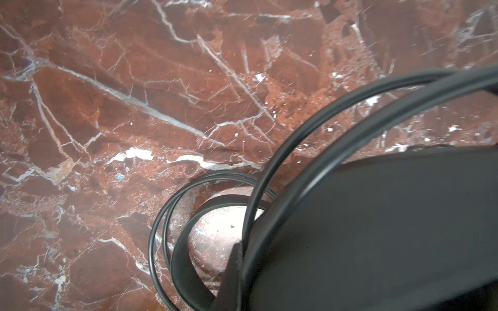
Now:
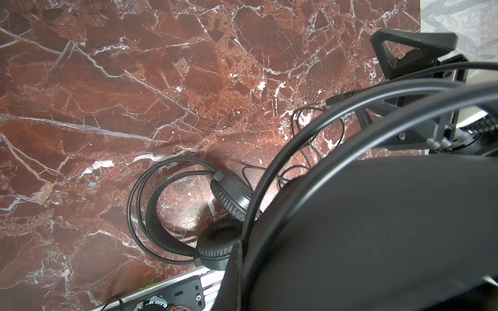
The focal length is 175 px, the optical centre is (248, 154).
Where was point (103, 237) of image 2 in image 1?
[115, 249]
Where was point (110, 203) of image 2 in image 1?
[135, 207]
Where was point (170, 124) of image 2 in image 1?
[235, 123]
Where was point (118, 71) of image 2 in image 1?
[190, 34]
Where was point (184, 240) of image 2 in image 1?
[212, 284]
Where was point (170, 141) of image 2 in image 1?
[229, 145]
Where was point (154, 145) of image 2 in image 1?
[209, 146]
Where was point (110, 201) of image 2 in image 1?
[135, 205]
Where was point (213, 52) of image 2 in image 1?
[319, 36]
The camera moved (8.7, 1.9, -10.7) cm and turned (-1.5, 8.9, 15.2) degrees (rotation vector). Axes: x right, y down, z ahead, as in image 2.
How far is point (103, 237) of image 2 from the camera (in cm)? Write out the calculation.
Match in image 1: (115, 249)
Lens distortion: small, but non-square pixels can throw off triangulation
Depth ≈ 31.7 cm
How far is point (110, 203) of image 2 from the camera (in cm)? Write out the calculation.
Match in image 1: (135, 207)
Lens distortion: small
Without the rotation = (135, 207) rotated by (1.5, -8.9, -15.2) degrees = (114, 242)
Parallax in y = 242 - 203 = 39 px
Pixels from centre = 242 - 154 = 88 px
Depth = (focal length · move down - pixels from centre · move ahead) / parallax = (175 · 1.9 - 88 · (-10.7)) / 39 = (332.5 - (-941.6)) / 39 = 1274.1 / 39 = 32.7 cm
